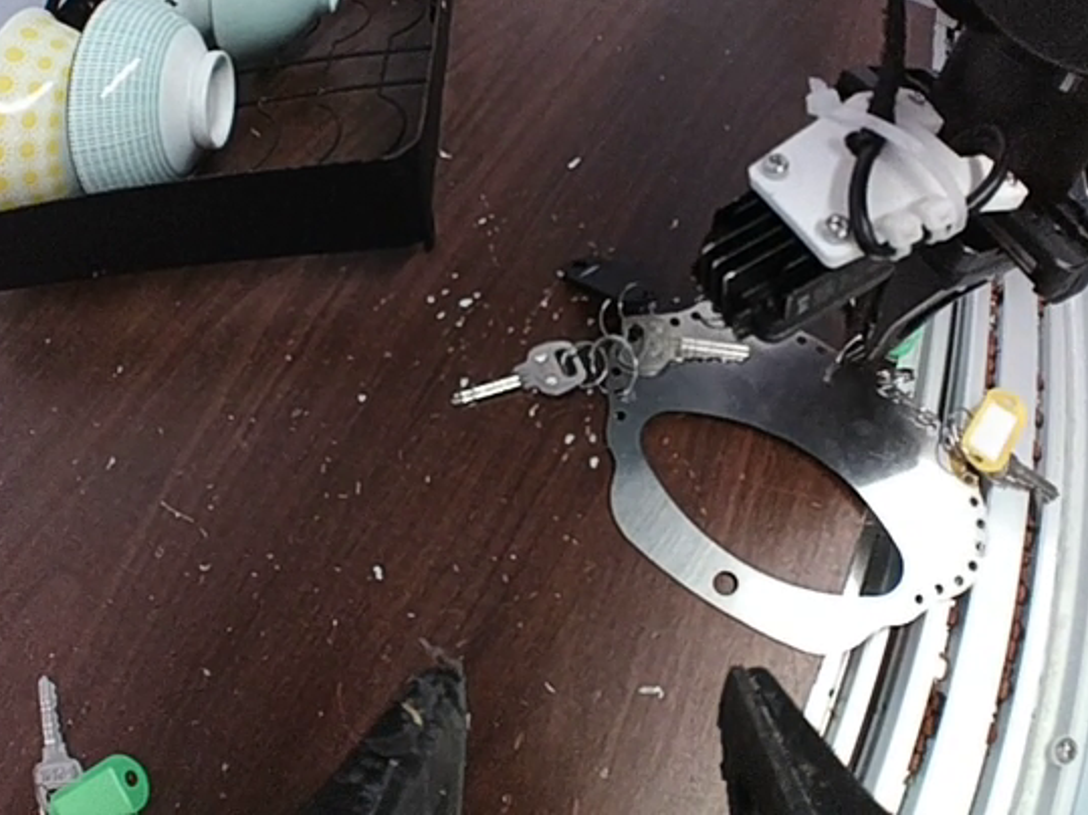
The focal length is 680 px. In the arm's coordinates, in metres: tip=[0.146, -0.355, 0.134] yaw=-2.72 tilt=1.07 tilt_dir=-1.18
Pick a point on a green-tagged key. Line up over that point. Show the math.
Green-tagged key: at (116, 785)
Going straight down, the gripper lands at: (579, 743)
Offset right in the image ≈ -0.161 m
Offset up in the image ≈ -0.039 m
Image right, in the arm's axes = (cos(yaw), sin(yaw)) = (cos(-2.72), sin(-2.72)) = (-0.912, -0.409)
Image up, in the arm's axes = (-sin(yaw), cos(yaw)) = (0.409, -0.912)
Move = offset right · image right + offset up · image up = -0.161 · (-0.912, -0.409) + (-0.039) · (0.409, -0.912) = (0.131, 0.101) m
Goal = tip + move = (0.146, -0.355) + (0.131, 0.101) = (0.277, -0.254) m
Length of the move = √(0.131² + 0.101²) = 0.165 m
Lined up before the move (within 0.02 m)? 0.165 ≥ 0.02, so no
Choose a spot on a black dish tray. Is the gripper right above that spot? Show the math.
Black dish tray: at (321, 170)
Going straight down, the gripper lands at: (579, 743)
Offset right in the image ≈ -0.098 m
Offset up in the image ≈ 0.179 m
Image right, in the arm's axes = (cos(yaw), sin(yaw)) = (cos(-2.72), sin(-2.72)) = (-0.912, -0.409)
Image up, in the arm's axes = (-sin(yaw), cos(yaw)) = (0.409, -0.912)
Move = offset right · image right + offset up · image up = -0.098 · (-0.912, -0.409) + 0.179 · (0.409, -0.912) = (0.163, -0.123) m
Goal = tip + move = (0.146, -0.355) + (0.163, -0.123) = (0.309, -0.478) m
Length of the move = √(0.163² + (-0.123)²) = 0.204 m
Lined up (within 0.02 m)? 0.204 ≥ 0.02, so no
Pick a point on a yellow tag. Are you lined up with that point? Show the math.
Yellow tag: at (1000, 420)
Going straight down, the gripper lands at: (579, 743)
Offset right in the image ≈ 0.180 m
Offset up in the image ≈ 0.115 m
Image right, in the arm's axes = (cos(yaw), sin(yaw)) = (cos(-2.72), sin(-2.72)) = (-0.912, -0.409)
Image up, in the arm's axes = (-sin(yaw), cos(yaw)) = (0.409, -0.912)
Move = offset right · image right + offset up · image up = 0.180 · (-0.912, -0.409) + 0.115 · (0.409, -0.912) = (-0.117, -0.178) m
Goal = tip + move = (0.146, -0.355) + (-0.117, -0.178) = (0.029, -0.533) m
Length of the move = √((-0.117)² + (-0.178)²) = 0.213 m
Lined up (within 0.02 m)? 0.213 ≥ 0.02, so no
